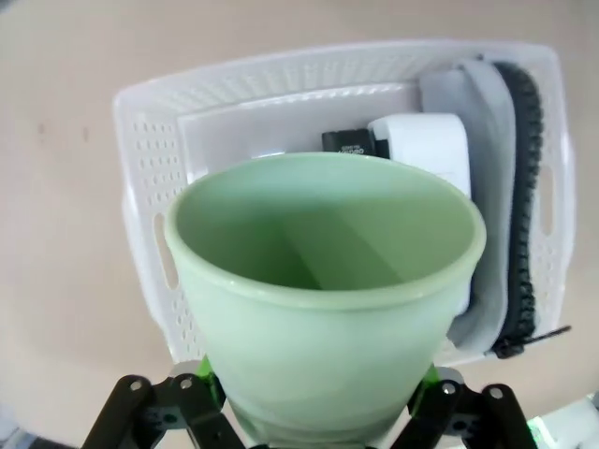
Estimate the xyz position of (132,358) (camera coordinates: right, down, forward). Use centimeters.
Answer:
(-17.4, 13.2, 30.5)

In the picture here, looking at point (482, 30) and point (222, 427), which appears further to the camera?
point (482, 30)

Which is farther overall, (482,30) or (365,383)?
(482,30)

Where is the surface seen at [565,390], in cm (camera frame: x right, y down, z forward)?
(34.4, 20.6, 30.5)

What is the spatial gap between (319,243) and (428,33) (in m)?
0.205

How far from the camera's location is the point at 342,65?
0.597ft

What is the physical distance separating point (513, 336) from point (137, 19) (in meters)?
0.367

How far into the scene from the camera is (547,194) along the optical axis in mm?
249

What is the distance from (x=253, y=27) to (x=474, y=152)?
0.606 ft

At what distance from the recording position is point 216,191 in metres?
0.111

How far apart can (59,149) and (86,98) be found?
0.182 ft

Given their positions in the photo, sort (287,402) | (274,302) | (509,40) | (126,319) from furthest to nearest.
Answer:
(126,319), (509,40), (287,402), (274,302)

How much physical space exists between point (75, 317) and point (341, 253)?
12.31 inches

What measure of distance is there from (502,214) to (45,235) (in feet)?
1.266

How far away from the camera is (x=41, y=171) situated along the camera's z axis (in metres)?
0.260

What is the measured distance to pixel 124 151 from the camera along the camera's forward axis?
0.182 meters

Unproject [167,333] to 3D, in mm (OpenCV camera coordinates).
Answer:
(-90, 69, 211)

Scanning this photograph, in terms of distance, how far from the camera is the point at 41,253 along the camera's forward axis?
0.281 metres

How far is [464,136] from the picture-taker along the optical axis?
17.5cm

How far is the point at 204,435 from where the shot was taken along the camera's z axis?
8.2 cm

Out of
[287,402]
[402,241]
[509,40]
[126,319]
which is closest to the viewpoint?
[287,402]

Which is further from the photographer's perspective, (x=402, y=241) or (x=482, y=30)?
(x=482, y=30)

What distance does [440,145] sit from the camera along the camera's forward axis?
175 millimetres
